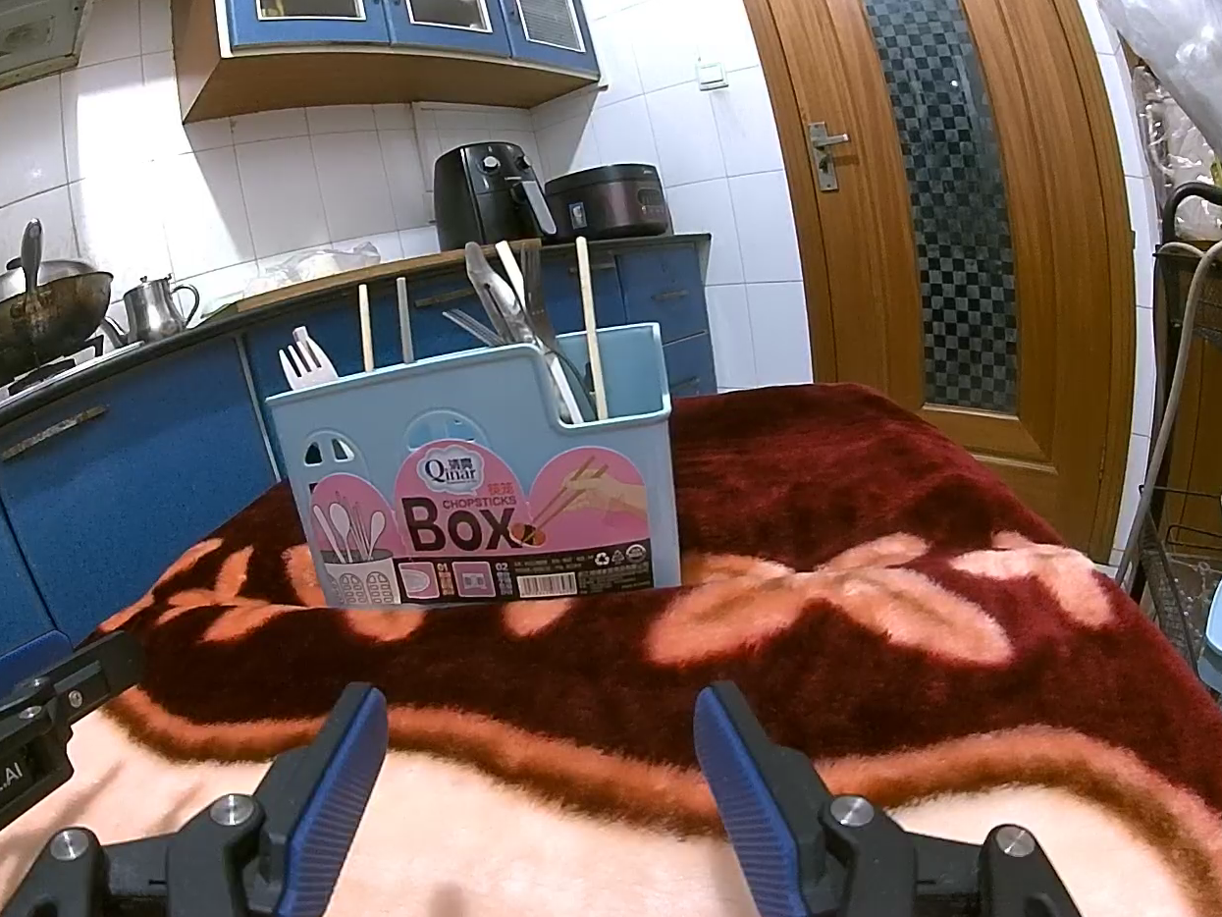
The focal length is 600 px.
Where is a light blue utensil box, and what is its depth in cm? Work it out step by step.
Pixel: (446, 474)
Edges: (460, 352), (500, 600)
Span in the image = sqrt((500 - 460)^2 + (600 - 352)^2) = 251 px
Actual span ≈ 11.2 cm
Distance from the camera = focal length * actual span / span in the image = 600 * 11.2 / 251 = 26.8 cm
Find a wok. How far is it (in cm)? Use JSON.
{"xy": [42, 324], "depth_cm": 59.5}
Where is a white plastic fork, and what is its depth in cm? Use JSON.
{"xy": [303, 363], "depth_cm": 30.8}
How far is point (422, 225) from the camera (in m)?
1.406
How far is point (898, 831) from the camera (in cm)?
6.6
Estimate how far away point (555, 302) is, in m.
1.116
